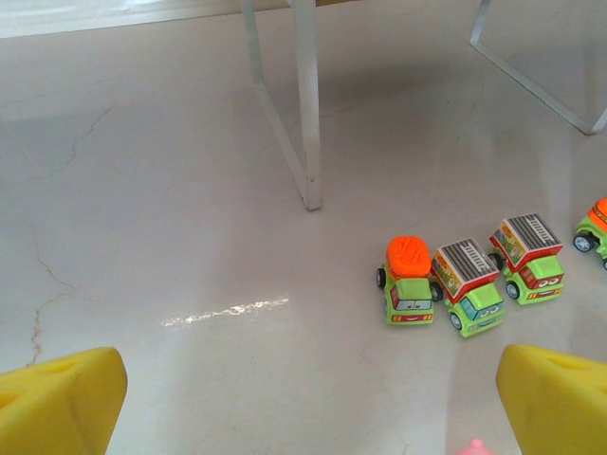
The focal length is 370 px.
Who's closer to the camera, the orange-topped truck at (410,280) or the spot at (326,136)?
I'd say the orange-topped truck at (410,280).
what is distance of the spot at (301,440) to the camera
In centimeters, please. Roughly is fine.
About 20 centimetres.
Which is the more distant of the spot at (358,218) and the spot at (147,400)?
I'd go with the spot at (358,218).
